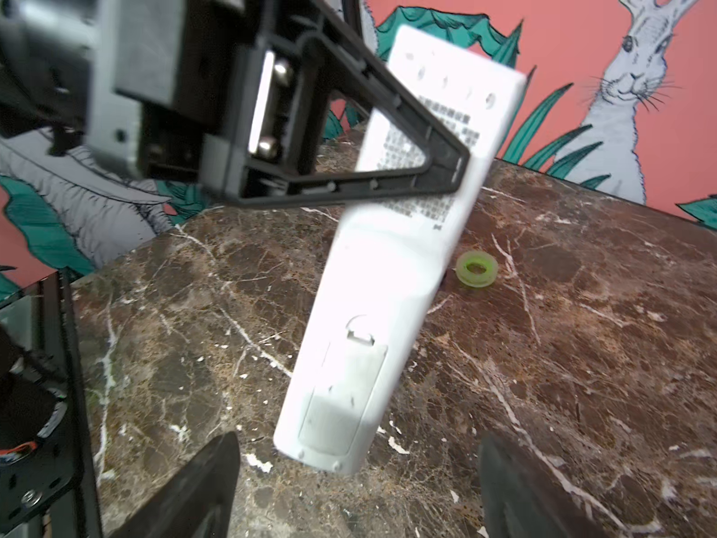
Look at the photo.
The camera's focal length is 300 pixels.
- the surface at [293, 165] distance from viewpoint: 107 mm
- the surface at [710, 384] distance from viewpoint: 273 mm
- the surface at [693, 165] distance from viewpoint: 405 mm
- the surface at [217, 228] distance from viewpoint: 562 mm
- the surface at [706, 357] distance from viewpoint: 290 mm
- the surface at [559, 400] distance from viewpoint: 283 mm
